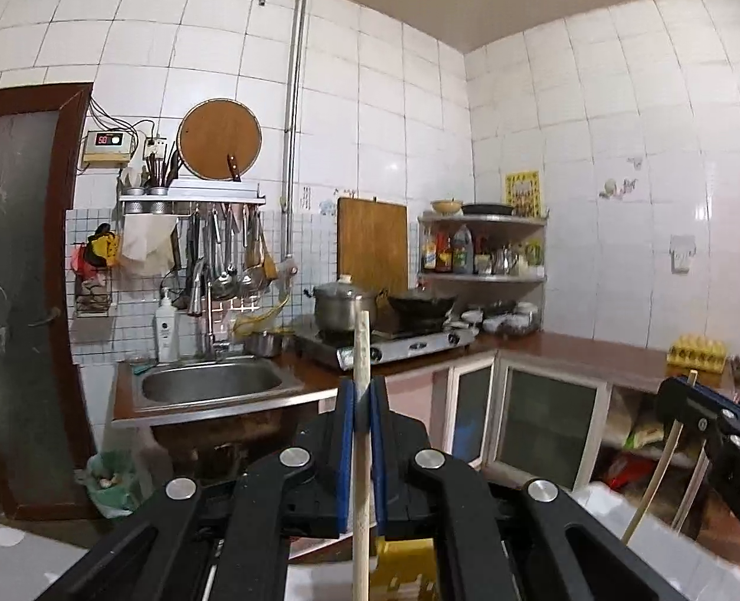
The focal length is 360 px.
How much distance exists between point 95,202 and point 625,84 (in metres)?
2.586

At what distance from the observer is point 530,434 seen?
4.806 ft

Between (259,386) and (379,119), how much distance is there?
59.18 inches

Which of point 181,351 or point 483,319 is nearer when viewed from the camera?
point 181,351

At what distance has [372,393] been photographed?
11.3 centimetres

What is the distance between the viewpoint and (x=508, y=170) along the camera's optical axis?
2079 millimetres

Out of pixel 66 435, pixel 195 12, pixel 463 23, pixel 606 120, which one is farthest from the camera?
pixel 463 23

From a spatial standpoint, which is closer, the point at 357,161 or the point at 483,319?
the point at 357,161

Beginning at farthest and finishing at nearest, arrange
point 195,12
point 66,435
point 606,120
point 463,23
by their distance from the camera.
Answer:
point 463,23, point 606,120, point 195,12, point 66,435

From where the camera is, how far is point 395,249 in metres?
1.905

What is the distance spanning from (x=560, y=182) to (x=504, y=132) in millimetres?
530

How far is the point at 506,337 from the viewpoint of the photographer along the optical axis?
5.980ft

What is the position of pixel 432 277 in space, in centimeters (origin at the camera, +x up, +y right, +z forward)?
(12.6, 34.4, 197.7)

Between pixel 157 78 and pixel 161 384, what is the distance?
1219 millimetres

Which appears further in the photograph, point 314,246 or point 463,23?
point 463,23

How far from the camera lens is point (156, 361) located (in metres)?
1.208

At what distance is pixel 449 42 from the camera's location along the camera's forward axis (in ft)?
6.823

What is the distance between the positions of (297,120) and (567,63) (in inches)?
64.62

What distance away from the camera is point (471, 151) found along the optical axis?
7.499 feet

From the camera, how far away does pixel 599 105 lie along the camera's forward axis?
151.7cm

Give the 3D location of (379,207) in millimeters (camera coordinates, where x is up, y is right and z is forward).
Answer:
(477, 51, 1829)

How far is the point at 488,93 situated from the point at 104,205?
2.341 metres

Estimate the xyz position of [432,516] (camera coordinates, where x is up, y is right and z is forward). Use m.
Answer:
(-0.044, 0.013, 0.065)
